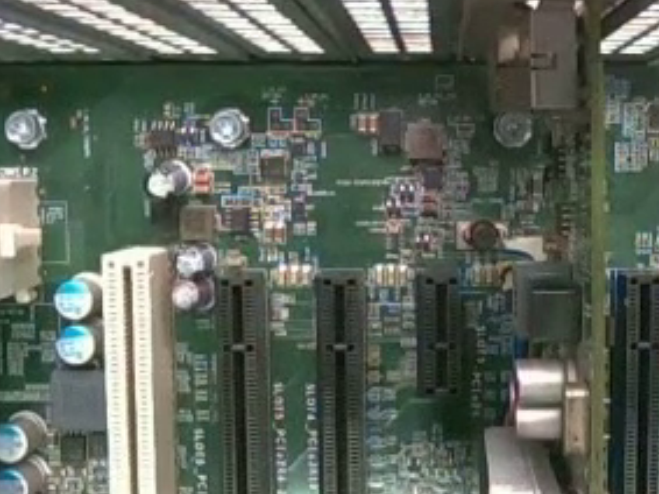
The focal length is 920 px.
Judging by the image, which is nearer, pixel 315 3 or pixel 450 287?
pixel 315 3

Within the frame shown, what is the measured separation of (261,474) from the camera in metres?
0.200

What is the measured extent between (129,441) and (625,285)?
4.11 inches

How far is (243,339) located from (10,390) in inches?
2.03

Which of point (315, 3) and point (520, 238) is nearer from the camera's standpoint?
point (315, 3)

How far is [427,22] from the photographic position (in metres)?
0.139

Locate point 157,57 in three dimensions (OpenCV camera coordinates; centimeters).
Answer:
(-3.3, -3.7, 18.6)

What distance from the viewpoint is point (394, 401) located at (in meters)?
0.196

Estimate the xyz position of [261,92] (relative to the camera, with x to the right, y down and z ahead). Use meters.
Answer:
(-0.013, -0.032, 0.194)

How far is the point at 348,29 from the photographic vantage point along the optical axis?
0.477 ft

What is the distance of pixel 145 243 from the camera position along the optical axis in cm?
19.9

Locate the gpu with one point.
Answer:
[597,250]

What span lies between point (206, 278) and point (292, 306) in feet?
0.061

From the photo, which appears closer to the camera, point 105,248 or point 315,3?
point 315,3

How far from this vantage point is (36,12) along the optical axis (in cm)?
13.5

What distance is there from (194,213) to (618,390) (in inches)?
3.77

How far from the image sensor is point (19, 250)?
19.1 cm

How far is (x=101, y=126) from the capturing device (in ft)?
0.651
